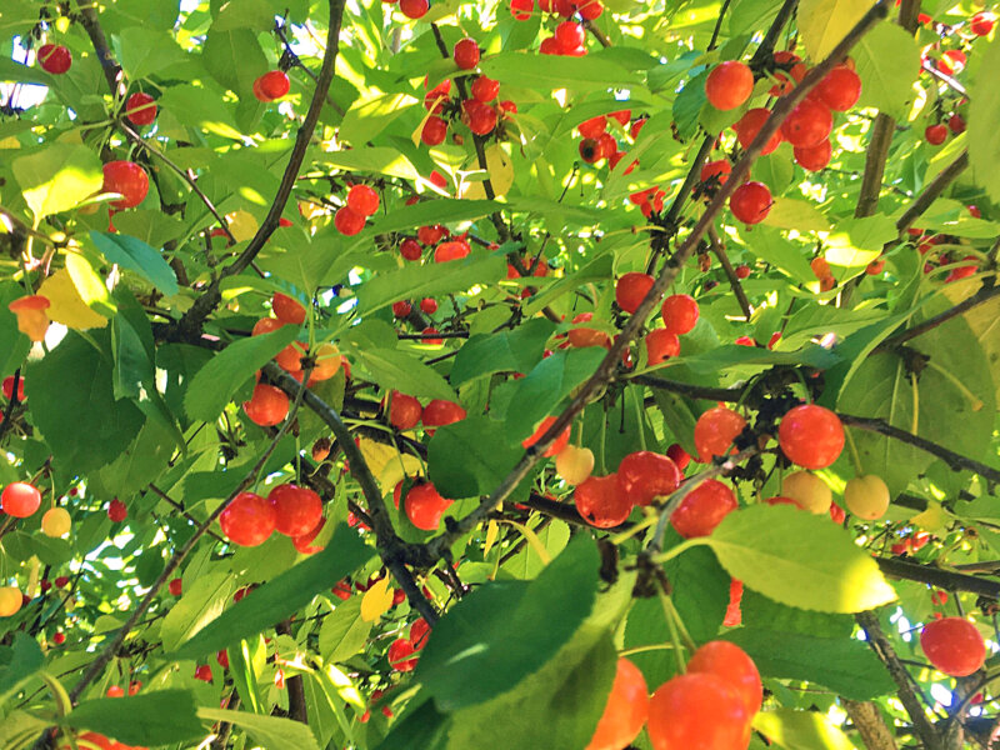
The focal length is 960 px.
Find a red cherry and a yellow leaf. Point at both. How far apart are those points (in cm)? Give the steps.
Red cherry: pixel (730, 670), depth ≈ 15.4 cm
Yellow leaf: pixel (69, 303), depth ≈ 26.7 cm
Offset across the image ≈ 17.0 cm
Depth offset = 26.7 − 15.4 = 11.3 cm
Total distance = √(offset across the image² + depth offset²) = √(17.0² + 11.3²) = 20.4 cm
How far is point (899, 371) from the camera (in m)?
0.267
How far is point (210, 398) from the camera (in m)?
0.244
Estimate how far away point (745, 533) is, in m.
0.164
